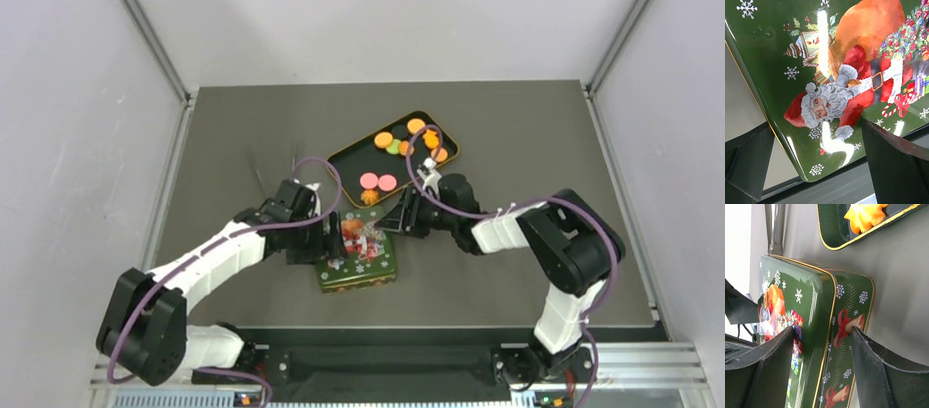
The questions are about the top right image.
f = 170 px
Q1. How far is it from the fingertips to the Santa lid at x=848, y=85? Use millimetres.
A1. 48 millimetres.

